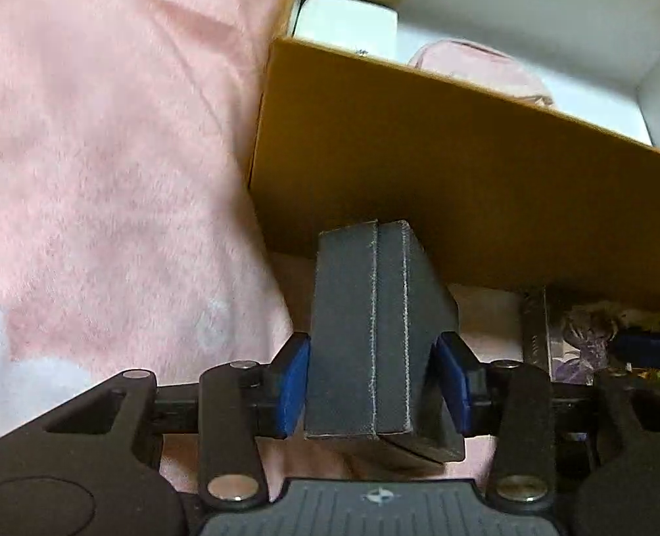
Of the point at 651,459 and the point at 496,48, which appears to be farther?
the point at 496,48

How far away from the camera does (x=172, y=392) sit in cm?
9.7

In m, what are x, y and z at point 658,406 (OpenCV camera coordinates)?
(0.061, 0.028, 0.075)

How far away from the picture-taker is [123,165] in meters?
0.144

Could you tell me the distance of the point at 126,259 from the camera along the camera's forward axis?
13.7 cm

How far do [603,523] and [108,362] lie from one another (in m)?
0.120

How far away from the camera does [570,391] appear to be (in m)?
0.092

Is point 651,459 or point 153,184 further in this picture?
point 153,184

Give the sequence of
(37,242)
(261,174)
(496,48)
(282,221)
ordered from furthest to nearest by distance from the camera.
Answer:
(496,48), (282,221), (261,174), (37,242)

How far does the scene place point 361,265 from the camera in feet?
0.505

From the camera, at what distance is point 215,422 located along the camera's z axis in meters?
0.083

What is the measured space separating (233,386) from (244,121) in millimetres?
150

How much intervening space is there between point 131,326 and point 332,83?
3.59 inches

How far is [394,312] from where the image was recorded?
5.62 inches

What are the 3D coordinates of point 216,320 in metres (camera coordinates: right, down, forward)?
(-0.037, 0.017, 0.156)

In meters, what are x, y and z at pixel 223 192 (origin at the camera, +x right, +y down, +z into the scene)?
(-0.039, -0.027, 0.174)

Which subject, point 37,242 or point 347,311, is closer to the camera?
point 37,242

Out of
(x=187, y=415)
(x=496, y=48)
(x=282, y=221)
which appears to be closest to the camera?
(x=187, y=415)

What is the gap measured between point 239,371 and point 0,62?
12.4cm

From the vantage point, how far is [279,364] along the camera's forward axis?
0.121 meters

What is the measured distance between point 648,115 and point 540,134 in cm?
29.1

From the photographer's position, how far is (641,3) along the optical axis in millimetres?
279

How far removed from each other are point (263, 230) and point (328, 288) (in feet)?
0.205
